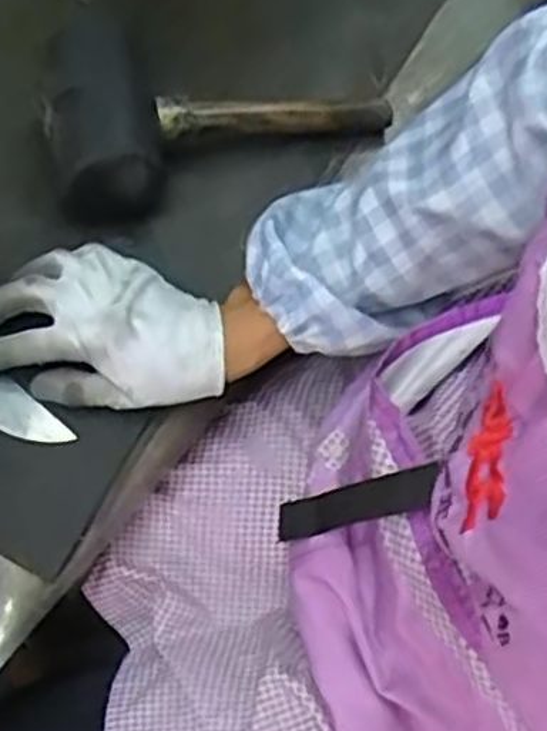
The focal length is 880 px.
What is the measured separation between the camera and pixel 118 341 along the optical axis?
1.706 feet

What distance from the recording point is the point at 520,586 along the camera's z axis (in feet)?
0.965

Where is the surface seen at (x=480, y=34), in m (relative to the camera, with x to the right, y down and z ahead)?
(0.154, -0.247, 0.770)

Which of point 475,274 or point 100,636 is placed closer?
point 475,274

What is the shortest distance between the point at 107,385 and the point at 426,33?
15.73 inches

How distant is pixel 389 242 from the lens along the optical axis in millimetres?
512

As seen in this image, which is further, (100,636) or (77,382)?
(100,636)

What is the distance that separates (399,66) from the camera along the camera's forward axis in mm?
735

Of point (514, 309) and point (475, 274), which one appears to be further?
point (475, 274)

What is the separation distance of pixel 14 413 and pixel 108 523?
9.1cm

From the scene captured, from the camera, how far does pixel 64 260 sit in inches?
21.33

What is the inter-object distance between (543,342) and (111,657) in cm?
47.1

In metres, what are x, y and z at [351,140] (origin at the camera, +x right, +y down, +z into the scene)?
(0.051, -0.155, 0.683)

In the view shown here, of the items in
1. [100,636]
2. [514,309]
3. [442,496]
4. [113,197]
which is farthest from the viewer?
[100,636]

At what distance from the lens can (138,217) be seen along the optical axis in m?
0.614

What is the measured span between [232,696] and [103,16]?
50.2 cm

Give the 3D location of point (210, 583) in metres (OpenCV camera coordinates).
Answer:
(-0.043, 0.151, 0.595)

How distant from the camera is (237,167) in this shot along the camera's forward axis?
0.647 meters

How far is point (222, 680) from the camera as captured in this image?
1.797ft

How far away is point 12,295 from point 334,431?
8.31 inches

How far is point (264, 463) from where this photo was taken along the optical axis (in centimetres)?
61.1

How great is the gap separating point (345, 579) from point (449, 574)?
0.280 feet

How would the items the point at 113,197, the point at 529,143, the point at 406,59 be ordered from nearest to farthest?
1. the point at 529,143
2. the point at 113,197
3. the point at 406,59
